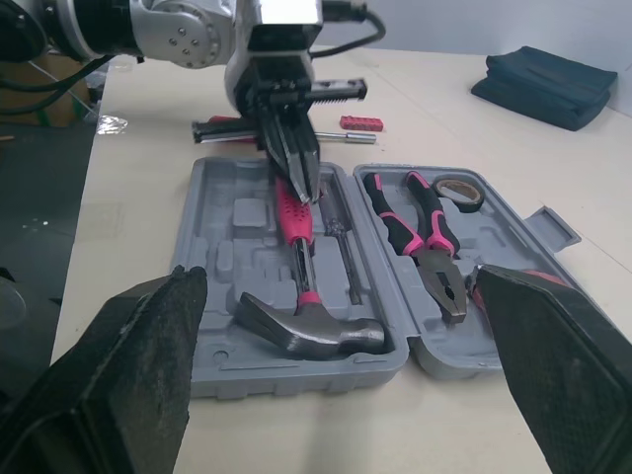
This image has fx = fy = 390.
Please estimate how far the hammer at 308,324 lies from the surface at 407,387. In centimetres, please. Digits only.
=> 5.7
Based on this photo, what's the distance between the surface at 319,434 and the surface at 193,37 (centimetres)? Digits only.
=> 29.3
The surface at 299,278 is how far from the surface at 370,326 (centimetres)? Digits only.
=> 5.0
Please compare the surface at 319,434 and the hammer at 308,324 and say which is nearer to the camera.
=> surface at 319,434
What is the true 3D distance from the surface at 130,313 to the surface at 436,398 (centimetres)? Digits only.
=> 16.3
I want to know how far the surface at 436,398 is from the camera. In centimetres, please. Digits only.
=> 18.7
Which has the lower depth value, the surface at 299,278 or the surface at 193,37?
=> surface at 299,278
